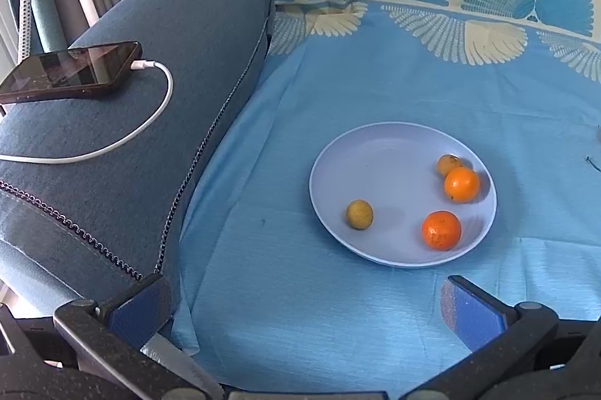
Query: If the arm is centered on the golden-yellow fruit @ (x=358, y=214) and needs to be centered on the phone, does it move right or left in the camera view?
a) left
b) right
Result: a)
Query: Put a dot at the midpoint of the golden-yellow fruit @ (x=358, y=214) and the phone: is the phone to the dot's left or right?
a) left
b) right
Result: a)
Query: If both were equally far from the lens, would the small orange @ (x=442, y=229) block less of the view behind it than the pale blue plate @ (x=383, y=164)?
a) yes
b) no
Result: a)
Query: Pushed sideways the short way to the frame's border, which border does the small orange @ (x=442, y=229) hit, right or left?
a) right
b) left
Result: a)
